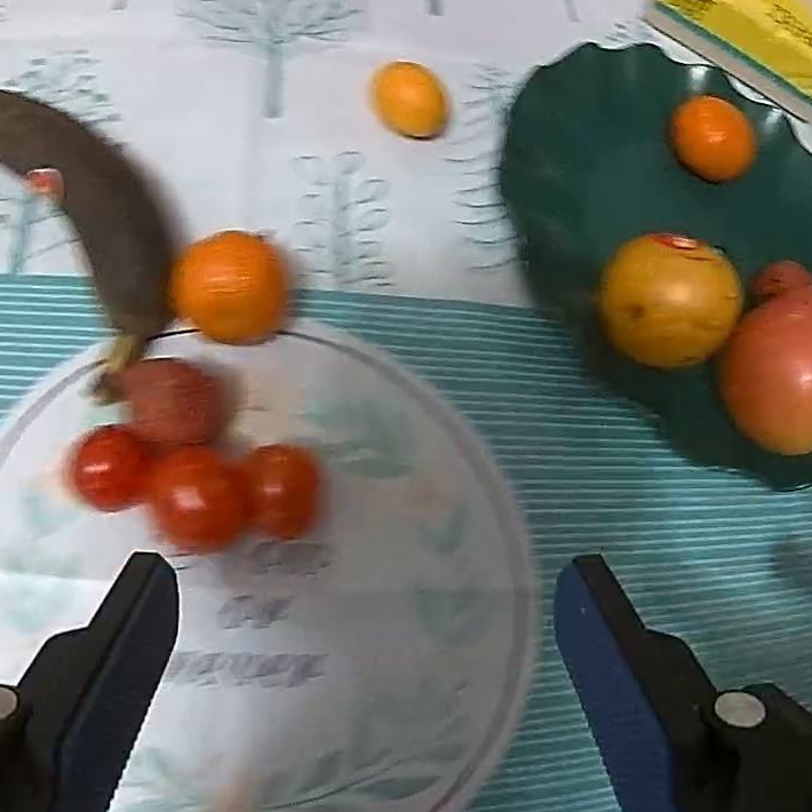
When the tangerine at column 231, row 287 is dragged toward the photo's centre, which side of it leads, right or left? Format: JSON
=> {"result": "right"}
Starting from the centre of the picture, which direction leads toward the dark green leaf-shaped plate at column 592, row 173, right or left? Format: JSON
=> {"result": "right"}
